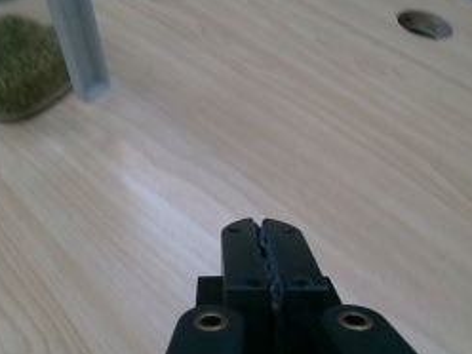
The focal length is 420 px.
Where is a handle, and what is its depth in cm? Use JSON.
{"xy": [86, 84], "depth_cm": 23.0}
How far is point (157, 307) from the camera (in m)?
0.189
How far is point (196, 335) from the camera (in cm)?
6.7
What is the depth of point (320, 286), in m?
0.078
